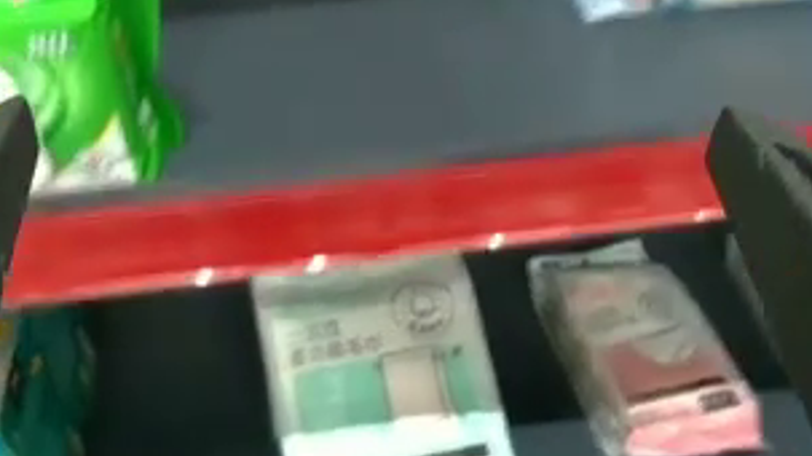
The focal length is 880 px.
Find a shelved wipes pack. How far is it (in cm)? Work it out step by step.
Location: (387, 411)
Edge pixels: (277, 424), (493, 384)
Size in the image = sqrt((493 - 277)^2 + (424 - 384)^2) = 220 px
Physical size ≈ 17.4 cm
Distance = focal length * physical size / size in the image = 880 * 17.4 / 220 = 69.6 cm
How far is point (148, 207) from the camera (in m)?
0.392
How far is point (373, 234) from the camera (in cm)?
40.4
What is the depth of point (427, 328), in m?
0.708
